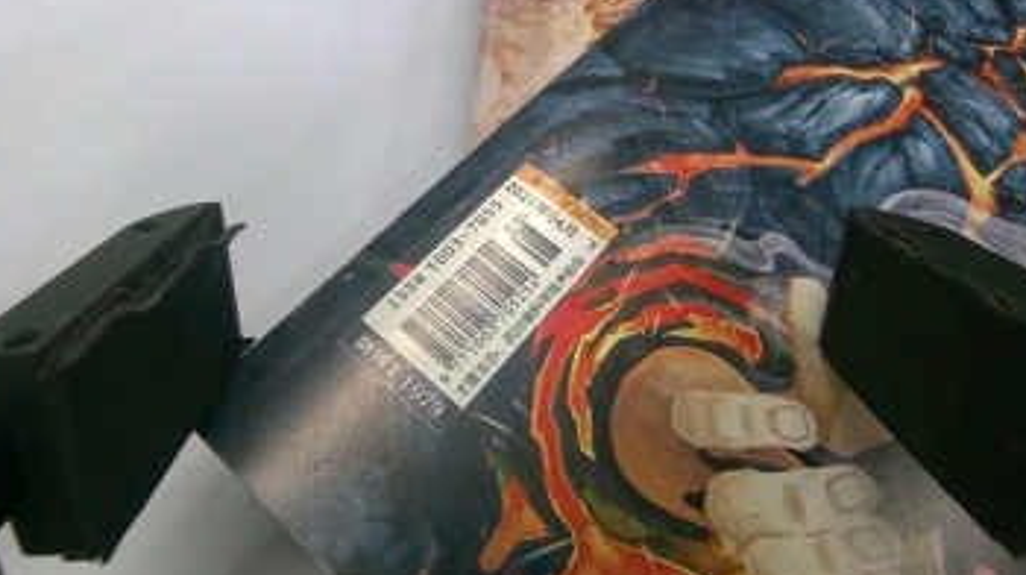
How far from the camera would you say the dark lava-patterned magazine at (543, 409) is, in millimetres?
84 mm

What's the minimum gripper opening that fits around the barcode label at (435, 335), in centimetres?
1.9 cm

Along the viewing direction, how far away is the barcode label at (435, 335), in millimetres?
88 mm

